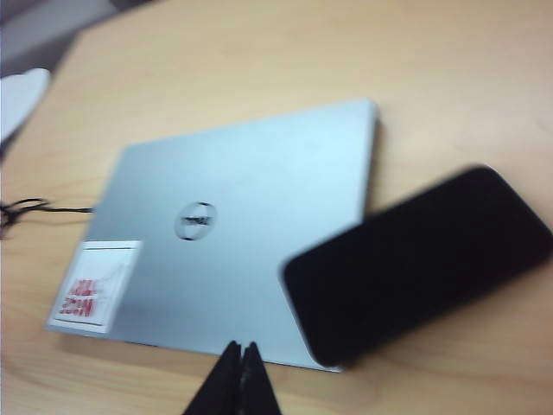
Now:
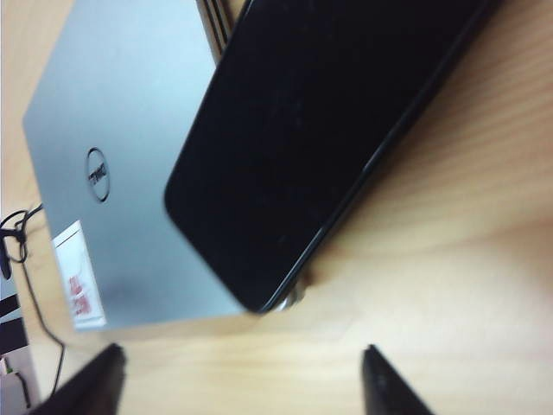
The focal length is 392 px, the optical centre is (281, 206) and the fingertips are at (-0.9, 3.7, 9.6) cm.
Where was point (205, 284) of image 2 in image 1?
[270, 333]
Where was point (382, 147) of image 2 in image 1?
[448, 303]
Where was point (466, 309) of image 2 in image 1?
out of view
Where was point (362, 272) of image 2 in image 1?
[394, 372]
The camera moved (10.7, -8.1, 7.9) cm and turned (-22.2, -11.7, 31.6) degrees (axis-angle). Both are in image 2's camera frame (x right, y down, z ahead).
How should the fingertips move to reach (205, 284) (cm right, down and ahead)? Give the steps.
Match in image 1: (270, 333)
Lens distortion: small
Without the rotation = (270, 333) rotated by (22.2, 11.7, -31.6) degrees = (373, 150)
Shift in x = 373 - 205 = 168 px
Pixels from centre = 373 - 281 = 92 px
Depth = (focal length · move right - pixels from centre · move ahead) / shift = (392 · 10.7 - 92 · 7.9) / 168 = (4194.4 - 726.8) / 168 = 3467.6 / 168 = 20.6 cm
Right of the camera = (x - centre x) · depth / focal length = (205 - 281) · 20.6 / 392 = -4.0 cm
Down from the camera = (y - centre y) · depth / focal length = (284 - 206) · 20.6 / 392 = 4.1 cm
Offset = (right, down, depth) - fingertips = (-4.0, 4.1, 20.6) - (-0.9, 3.7, 9.6) = (-3.1, 0.4, 11.0) cm
Between the fingers? no
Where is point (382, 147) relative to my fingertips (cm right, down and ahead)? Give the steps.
Match in image 1: (448, 303)
Lens distortion: small
Without the rotation = (448, 303) rotated by (22.2, 11.7, -31.6) degrees = (544, 16)
Shift in x = 544 - 382 = 162 px
Pixels from centre = 544 - 281 = 263 px
Depth = (focal length · move right - pixels from centre · move ahead) / shift = (392 · 10.7 - 263 · 7.9) / 162 = (4194.4 - 2077.7) / 162 = 2116.7 / 162 = 13.1 cm
Right of the camera = (x - centre x) · depth / focal length = (382 - 281) · 13.1 / 392 = 3.4 cm
Down from the camera = (y - centre y) · depth / focal length = (147 - 206) · 13.1 / 392 = -2.0 cm
Offset = (right, down, depth) - fingertips = (3.4, -2.0, 13.1) - (-0.9, 3.7, 9.6) = (4.3, -5.7, 3.5) cm
Between the fingers? no
